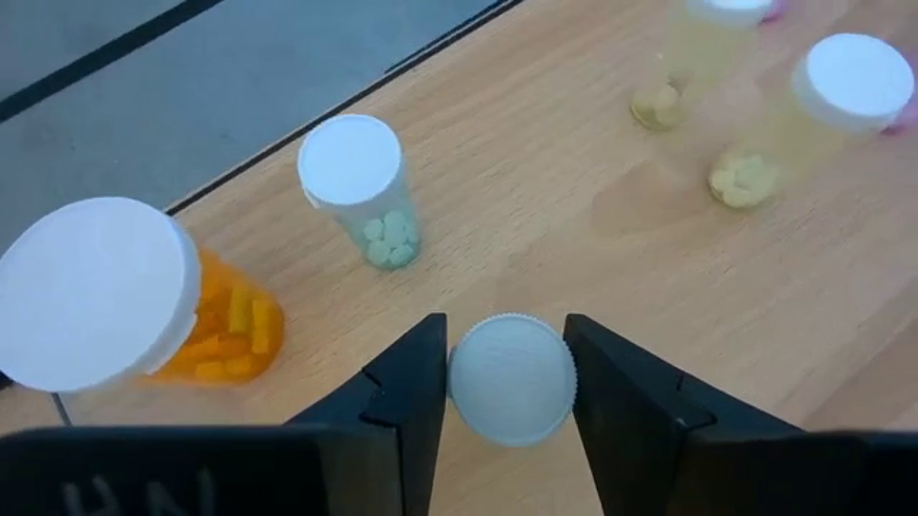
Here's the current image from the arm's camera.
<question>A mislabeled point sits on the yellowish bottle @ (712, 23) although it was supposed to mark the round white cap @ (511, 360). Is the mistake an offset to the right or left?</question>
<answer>right</answer>
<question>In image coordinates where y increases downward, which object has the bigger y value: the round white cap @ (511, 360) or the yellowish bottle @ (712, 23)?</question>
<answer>the round white cap</answer>
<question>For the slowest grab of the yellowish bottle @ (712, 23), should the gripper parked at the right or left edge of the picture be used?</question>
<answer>left</answer>
